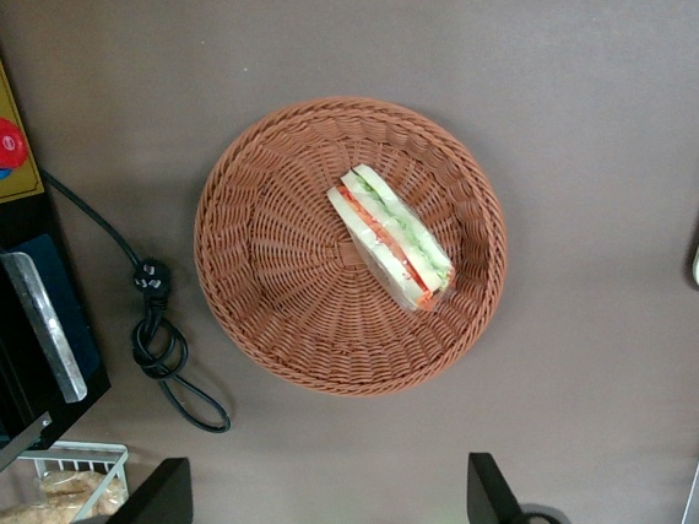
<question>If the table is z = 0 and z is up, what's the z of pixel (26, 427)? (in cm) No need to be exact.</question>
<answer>13</answer>
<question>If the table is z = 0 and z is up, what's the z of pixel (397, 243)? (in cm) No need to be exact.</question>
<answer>8</answer>
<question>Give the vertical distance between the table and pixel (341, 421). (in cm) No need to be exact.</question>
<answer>0</answer>
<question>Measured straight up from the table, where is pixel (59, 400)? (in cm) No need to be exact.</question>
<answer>9</answer>
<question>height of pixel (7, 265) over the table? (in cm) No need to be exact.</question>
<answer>10</answer>
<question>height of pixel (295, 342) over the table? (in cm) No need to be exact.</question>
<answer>3</answer>
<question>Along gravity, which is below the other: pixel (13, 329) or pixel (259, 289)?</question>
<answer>pixel (259, 289)</answer>
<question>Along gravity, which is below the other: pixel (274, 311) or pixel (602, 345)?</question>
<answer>pixel (602, 345)</answer>
